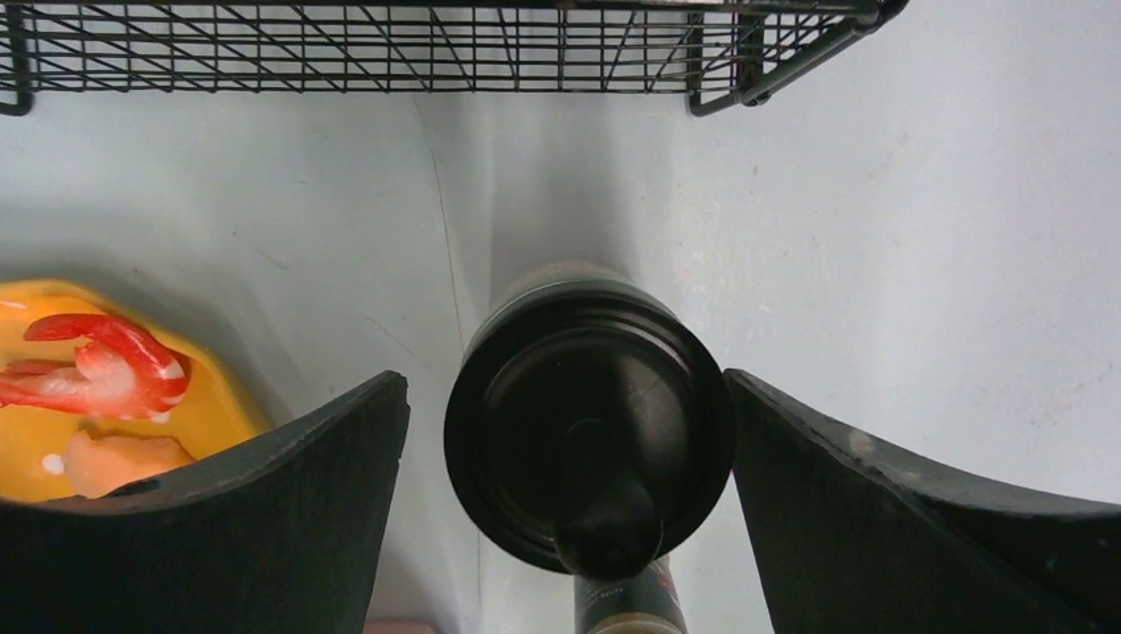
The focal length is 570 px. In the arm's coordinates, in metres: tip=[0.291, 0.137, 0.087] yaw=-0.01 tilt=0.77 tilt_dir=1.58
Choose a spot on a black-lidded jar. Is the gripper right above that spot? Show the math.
Black-lidded jar: pixel (590, 428)
Where the gripper would land: (563, 384)
Offset right in the image ≈ 0.006 m
Offset up in the image ≈ 0.001 m
Image right, in the arm's axes = (cos(yaw), sin(yaw)) = (cos(-0.01), sin(-0.01)) = (1.000, -0.010)
Image up, in the arm's axes = (-sin(yaw), cos(yaw)) = (0.010, 1.000)
Move = offset right × image right + offset up × image up = 0.006 × (1.000, -0.010) + 0.001 × (0.010, 1.000) = (0.006, 0.001) m
New position = tip + move = (0.291, 0.137) + (0.006, 0.001) = (0.297, 0.138) m
Length of the move = √(0.006² + 0.001²) = 0.006 m
Lined up (within 0.02 m)? 0.006 < 0.02, so yes
